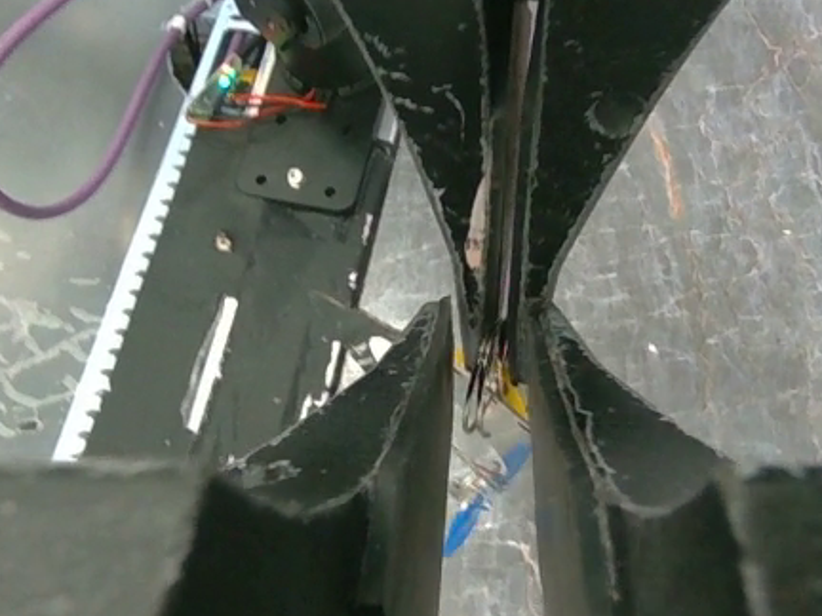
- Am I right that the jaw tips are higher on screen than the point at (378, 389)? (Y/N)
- Y.
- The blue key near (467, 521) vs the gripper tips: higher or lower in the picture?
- In the picture, the blue key near (467, 521) appears lower than the gripper tips.
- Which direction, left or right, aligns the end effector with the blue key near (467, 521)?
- I'd say left.
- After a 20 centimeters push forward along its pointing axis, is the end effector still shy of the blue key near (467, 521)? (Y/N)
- N
